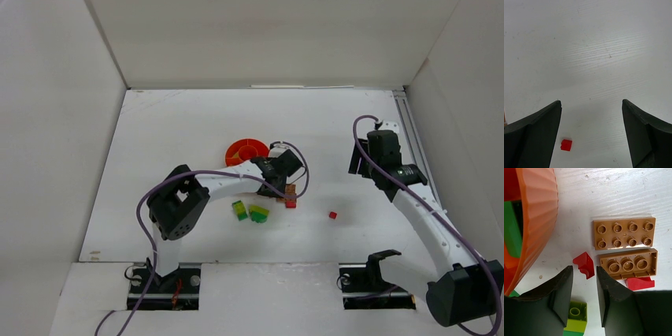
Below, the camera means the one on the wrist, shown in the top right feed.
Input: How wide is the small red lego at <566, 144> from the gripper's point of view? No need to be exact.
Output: Around 2 cm.
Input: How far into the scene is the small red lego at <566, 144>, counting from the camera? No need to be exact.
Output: Around 29 cm.
